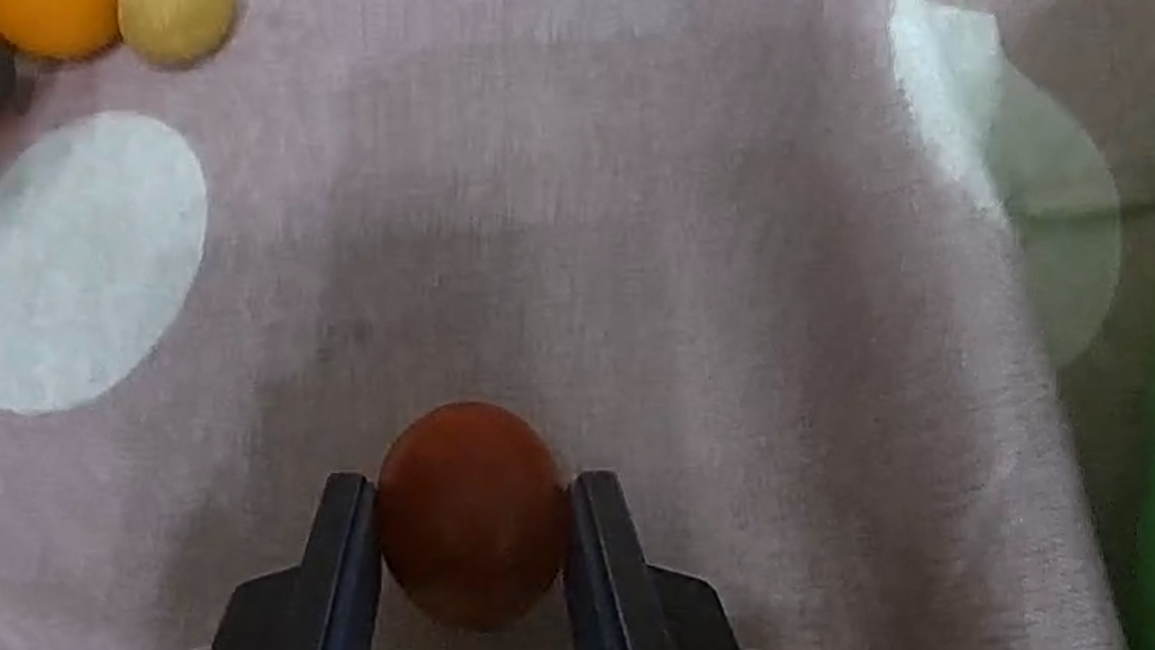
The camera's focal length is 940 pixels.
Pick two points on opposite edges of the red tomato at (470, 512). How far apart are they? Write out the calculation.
Physical span ≈ 3.0 cm
Endpoints: (464, 402), (477, 629)
Span in pixels = √((477 - 464)² + (629 - 402)²) = 227 px
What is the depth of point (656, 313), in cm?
14.2
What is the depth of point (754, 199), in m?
0.140
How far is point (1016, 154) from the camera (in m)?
0.144
